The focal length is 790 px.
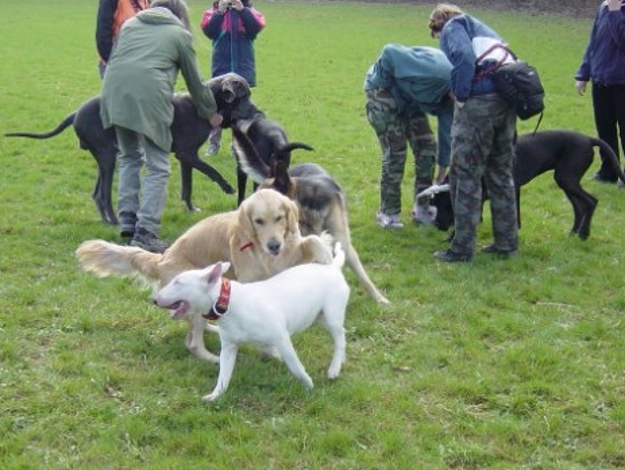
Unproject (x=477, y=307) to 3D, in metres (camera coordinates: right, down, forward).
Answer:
(1.28, 0.56, 6.25)

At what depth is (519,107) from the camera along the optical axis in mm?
6651

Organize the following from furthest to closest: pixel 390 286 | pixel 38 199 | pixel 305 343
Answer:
pixel 38 199 > pixel 390 286 > pixel 305 343

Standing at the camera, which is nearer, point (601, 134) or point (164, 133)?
point (164, 133)

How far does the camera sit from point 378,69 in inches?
312

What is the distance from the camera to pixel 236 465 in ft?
13.2

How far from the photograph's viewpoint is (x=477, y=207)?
715cm

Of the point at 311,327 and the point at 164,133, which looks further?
the point at 164,133

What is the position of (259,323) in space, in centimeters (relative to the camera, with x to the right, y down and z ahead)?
(-30, 51, 456)

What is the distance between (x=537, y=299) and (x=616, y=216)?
2715 mm

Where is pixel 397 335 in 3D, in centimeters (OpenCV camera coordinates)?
(61, 73, 577)

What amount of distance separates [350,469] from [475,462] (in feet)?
2.16

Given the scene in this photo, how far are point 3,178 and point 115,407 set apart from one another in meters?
6.07

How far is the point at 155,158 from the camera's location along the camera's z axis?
23.7ft

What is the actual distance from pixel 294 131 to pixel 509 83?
6211mm

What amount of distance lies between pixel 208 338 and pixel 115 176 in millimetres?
4700

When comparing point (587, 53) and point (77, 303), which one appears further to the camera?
point (587, 53)

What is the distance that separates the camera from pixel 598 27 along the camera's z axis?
9.53 m

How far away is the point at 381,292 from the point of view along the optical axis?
661 centimetres

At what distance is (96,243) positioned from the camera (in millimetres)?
5582

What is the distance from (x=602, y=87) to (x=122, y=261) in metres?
6.55

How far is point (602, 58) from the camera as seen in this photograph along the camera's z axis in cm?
948

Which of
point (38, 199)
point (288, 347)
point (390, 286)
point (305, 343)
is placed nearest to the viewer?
point (288, 347)
